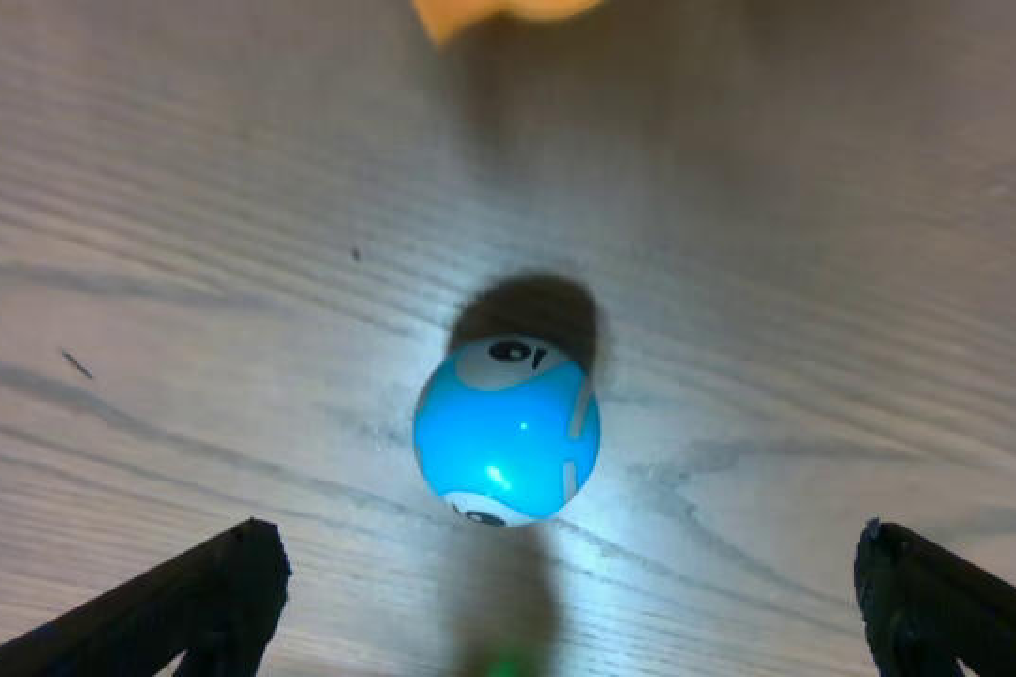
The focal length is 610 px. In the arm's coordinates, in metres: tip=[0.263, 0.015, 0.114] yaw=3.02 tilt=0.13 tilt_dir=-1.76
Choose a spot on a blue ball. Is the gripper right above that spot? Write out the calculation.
Blue ball: at (507, 422)
Going straight down, the gripper lands at: (557, 351)
Offset right in the image ≈ -0.014 m
Offset up in the image ≈ -0.014 m
Image right, in the arm's axes = (cos(yaw), sin(yaw)) = (cos(3.02), sin(3.02)) = (-0.993, 0.121)
Image up, in the arm's axes = (-sin(yaw), cos(yaw)) = (-0.121, -0.993)
Move = offset right × image right + offset up × image up = -0.014 × (-0.993, 0.121) + (-0.014) × (-0.121, -0.993) = (0.016, 0.012) m
Target = tip + move = (0.263, 0.015) + (0.016, 0.012) = (0.279, 0.027) m
Distance to move = √(0.016² + 0.012²) = 0.02000 m
Lined up (within 0.02 m)? 0.02000 ≥ 0.02, so no
